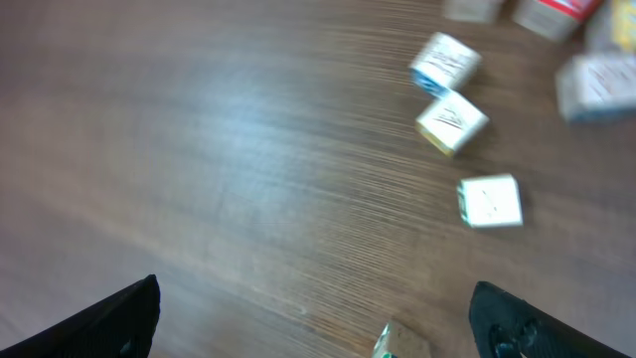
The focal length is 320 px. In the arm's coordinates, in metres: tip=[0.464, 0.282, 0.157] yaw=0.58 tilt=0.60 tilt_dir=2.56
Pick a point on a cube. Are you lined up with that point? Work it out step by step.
Cube: at (487, 193)
Going straight down, the gripper lands at: (370, 246)
Offset right in the image ~ 0.079 m
Offset up in the image ~ 0.038 m
Image right, in the arm's axes = (cos(yaw), sin(yaw)) = (cos(0.58), sin(0.58)) = (0.836, 0.548)
Image up, in the arm's axes = (-sin(yaw), cos(yaw)) = (-0.548, 0.836)
Move = offset right * image right + offset up * image up = 0.079 * (0.836, 0.548) + 0.038 * (-0.548, 0.836) = (0.045, 0.075) m
Target = tip + move = (0.464, 0.282) + (0.045, 0.075) = (0.509, 0.357) m
Distance to move = sqrt(0.045**2 + 0.075**2) = 0.087 m
Lined up (within 0.02 m)? 0.087 >= 0.02, so no
